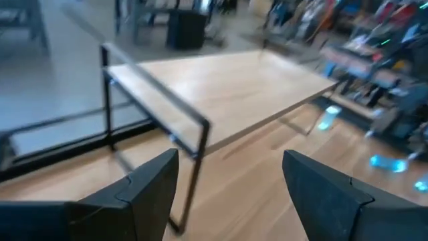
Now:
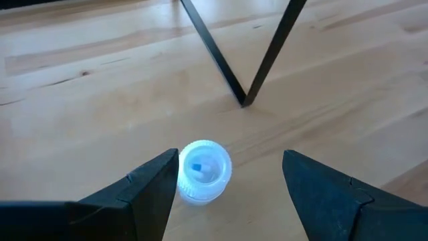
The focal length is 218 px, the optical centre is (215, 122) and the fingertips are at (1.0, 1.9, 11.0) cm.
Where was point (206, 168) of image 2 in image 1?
out of view
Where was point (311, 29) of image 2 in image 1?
[216, 159]
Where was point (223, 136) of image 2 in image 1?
out of view
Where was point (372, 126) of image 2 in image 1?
[268, 224]
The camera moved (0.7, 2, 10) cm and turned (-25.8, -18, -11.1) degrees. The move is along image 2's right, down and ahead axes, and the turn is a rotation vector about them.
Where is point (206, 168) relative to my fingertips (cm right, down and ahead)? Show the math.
Same point in image 1: out of view, so can't triangulate
Depth by eye ≈ 14.4 cm
Right of the camera = (x − centre x) × depth ÷ focal length = (206 − 215) × 14.4 ÷ 218 = -0.6 cm
Down from the camera = (y − centre y) × depth ÷ focal length = (168 − 122) × 14.4 ÷ 218 = 3.0 cm
From the fingertips = (right, down, depth) − fingertips = (-0.6, 3.0, 14.4) − (1.0, 1.9, 11.0) = (-1.6, 1.1, 3.4) cm
Would closing now pinch that exact spot? no
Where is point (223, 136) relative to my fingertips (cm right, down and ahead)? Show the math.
Same point in image 1: out of view, so can't triangulate
Depth by eye ≈ 18.9 cm
Right of the camera = (x − centre x) × depth ÷ focal length = (223 − 215) × 18.9 ÷ 218 = 0.7 cm
Down from the camera = (y − centre y) × depth ÷ focal length = (136 − 122) × 18.9 ÷ 218 = 1.2 cm
From the fingertips = (right, down, depth) − fingertips = (0.7, 1.2, 18.9) − (1.0, 1.9, 11.0) = (-0.3, -0.7, 7.9) cm
Would closing now pinch that exact spot? no
